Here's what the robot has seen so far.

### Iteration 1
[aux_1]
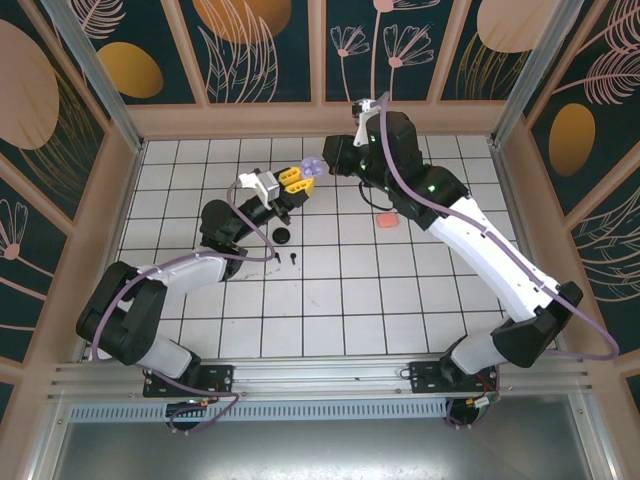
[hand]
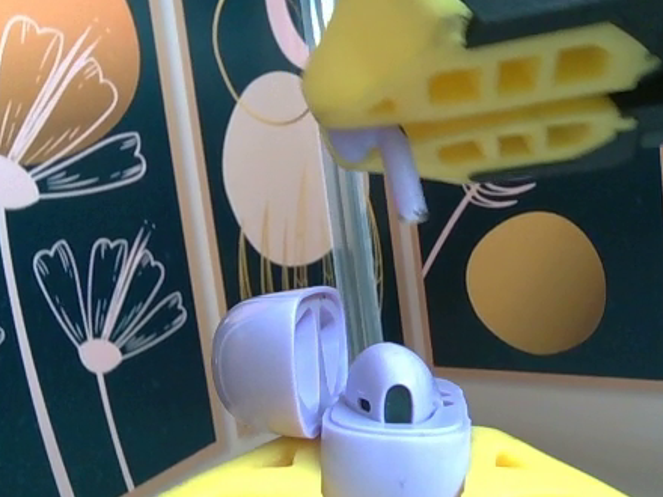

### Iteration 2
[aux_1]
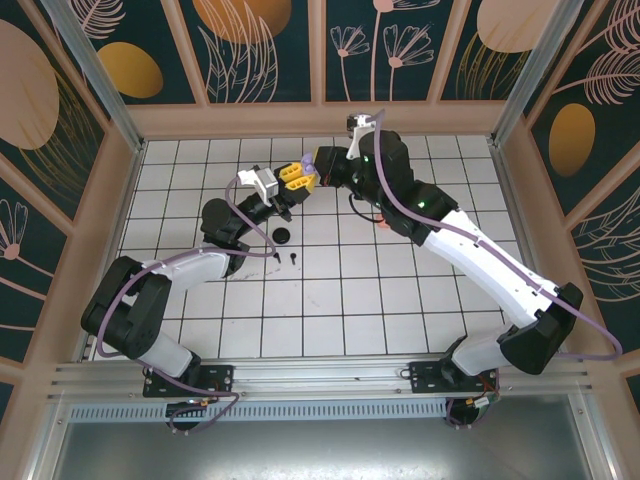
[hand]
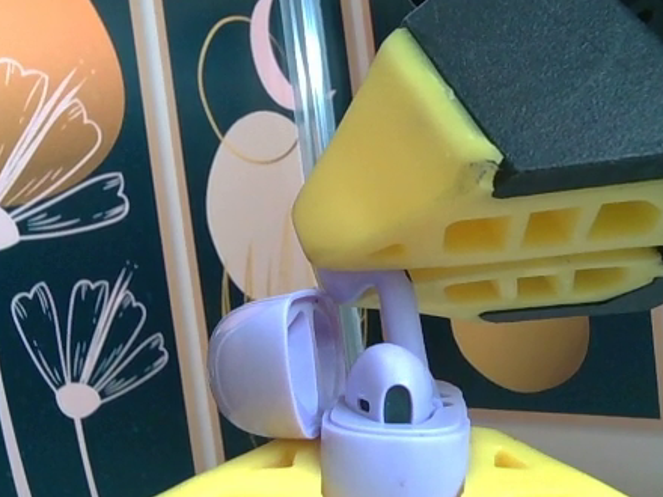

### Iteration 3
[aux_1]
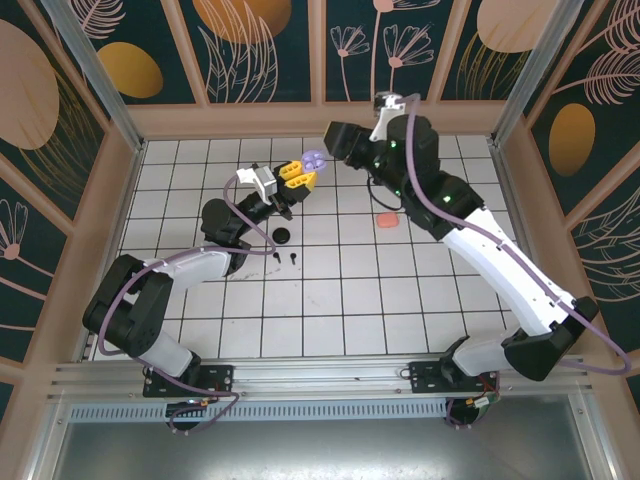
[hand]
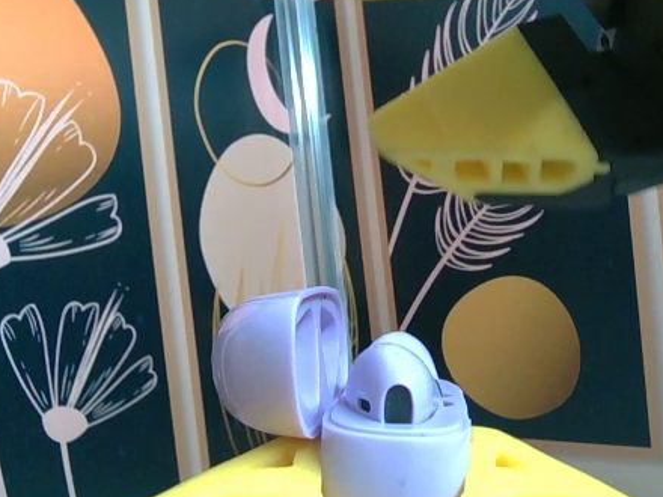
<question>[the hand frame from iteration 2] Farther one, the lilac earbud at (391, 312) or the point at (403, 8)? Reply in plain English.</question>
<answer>I think the point at (403, 8).</answer>
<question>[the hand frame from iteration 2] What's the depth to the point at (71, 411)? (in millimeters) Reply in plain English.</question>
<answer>542 millimeters.</answer>
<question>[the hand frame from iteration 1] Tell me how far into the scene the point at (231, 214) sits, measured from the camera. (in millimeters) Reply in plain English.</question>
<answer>Estimated at 697 millimeters.</answer>
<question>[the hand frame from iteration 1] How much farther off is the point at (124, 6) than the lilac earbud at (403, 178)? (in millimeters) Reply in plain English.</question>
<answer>Something like 476 millimeters.</answer>
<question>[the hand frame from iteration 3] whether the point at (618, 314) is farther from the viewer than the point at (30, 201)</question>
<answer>yes</answer>
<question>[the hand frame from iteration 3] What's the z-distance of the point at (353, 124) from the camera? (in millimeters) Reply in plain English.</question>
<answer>Maybe 822 millimeters.</answer>
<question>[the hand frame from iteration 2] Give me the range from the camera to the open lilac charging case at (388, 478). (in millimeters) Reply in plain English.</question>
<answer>Around 71 millimeters.</answer>
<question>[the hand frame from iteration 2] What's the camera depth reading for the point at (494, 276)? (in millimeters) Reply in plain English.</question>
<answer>About 106 millimeters.</answer>
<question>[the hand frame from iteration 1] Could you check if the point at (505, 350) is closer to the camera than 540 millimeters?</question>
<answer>no</answer>
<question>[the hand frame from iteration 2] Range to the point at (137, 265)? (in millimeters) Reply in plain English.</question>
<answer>609 millimeters, roughly.</answer>
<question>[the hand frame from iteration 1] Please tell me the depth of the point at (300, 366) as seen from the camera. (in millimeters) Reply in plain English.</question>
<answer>Somewhere near 83 millimeters.</answer>
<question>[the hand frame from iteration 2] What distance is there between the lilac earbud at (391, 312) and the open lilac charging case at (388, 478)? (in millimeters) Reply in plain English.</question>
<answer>Around 31 millimeters.</answer>
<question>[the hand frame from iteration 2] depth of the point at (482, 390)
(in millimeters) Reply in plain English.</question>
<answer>Approximately 760 millimeters.</answer>
